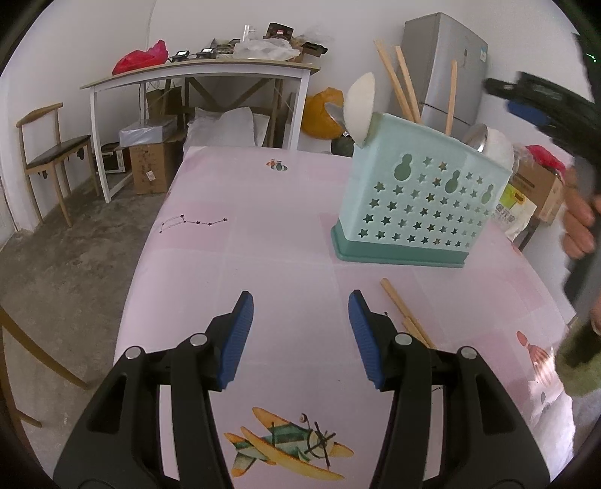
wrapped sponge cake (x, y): not in this picture
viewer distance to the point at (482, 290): 8.8 inches
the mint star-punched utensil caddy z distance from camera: 7.8 inches
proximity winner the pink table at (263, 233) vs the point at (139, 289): the point at (139, 289)
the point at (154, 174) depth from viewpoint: 42.4 inches
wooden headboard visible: false
